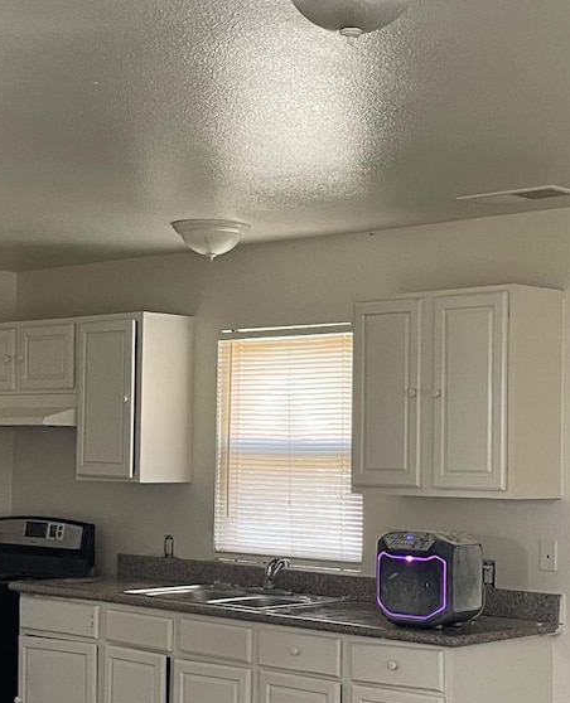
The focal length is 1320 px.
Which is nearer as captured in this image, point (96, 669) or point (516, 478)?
point (516, 478)

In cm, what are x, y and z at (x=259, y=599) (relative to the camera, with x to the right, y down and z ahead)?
(-11, 104, 550)

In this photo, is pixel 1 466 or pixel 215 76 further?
pixel 1 466

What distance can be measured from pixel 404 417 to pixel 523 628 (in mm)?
896

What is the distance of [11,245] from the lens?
19.9ft

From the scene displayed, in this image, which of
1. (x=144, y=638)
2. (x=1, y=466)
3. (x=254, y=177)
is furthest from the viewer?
(x=1, y=466)

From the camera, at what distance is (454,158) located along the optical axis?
413 centimetres

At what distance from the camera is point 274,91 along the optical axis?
3.43 metres

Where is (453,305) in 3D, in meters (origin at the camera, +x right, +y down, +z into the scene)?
(0.62, -0.17, 4.87)

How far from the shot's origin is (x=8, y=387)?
6.52 m

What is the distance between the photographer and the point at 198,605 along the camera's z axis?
5.17 metres

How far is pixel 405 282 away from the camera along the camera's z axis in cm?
542

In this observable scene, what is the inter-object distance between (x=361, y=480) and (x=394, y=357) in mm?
500

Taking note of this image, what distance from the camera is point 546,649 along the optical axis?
15.7 feet

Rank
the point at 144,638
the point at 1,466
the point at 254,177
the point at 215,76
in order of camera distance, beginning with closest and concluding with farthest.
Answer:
the point at 215,76
the point at 254,177
the point at 144,638
the point at 1,466

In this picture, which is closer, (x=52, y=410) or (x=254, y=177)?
(x=254, y=177)

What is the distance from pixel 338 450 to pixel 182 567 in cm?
101

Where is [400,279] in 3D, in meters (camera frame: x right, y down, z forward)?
(0.48, -0.30, 5.45)

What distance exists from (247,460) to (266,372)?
41 centimetres

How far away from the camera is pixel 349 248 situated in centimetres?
563

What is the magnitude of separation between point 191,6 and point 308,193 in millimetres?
2002

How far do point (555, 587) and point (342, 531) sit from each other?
107cm

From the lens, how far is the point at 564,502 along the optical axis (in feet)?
15.8
